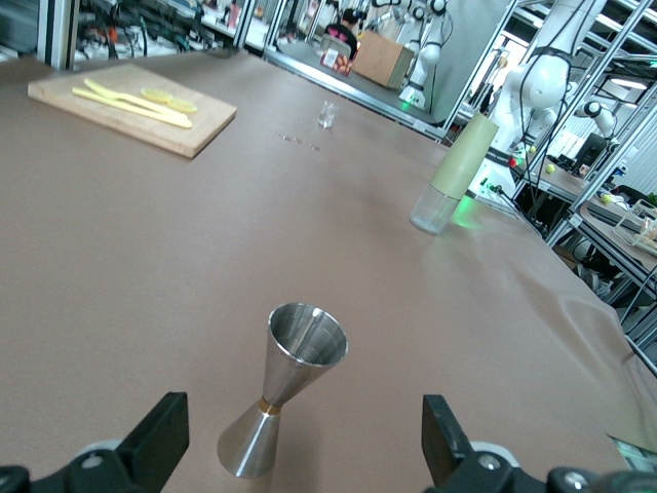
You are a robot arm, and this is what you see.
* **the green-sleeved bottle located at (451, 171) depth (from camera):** 73 centimeters.
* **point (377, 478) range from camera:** 30 centimeters.
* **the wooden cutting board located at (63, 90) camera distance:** 60 centimeters.
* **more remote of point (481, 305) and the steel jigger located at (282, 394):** Point (481, 305).
